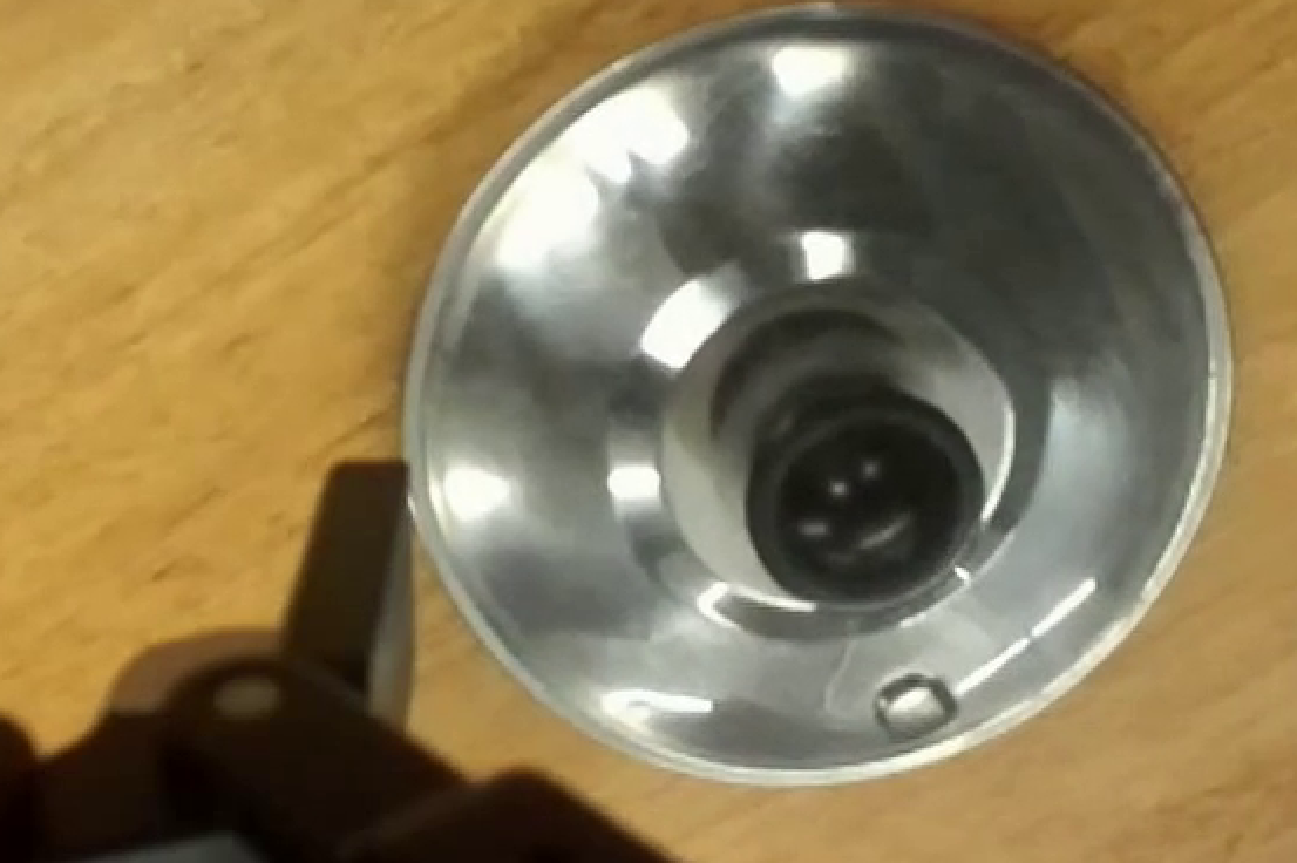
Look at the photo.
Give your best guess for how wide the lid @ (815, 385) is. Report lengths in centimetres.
9.5 centimetres
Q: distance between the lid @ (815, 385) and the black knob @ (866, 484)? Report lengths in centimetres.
1.2 centimetres
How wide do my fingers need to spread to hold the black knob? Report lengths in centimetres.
2.4 centimetres
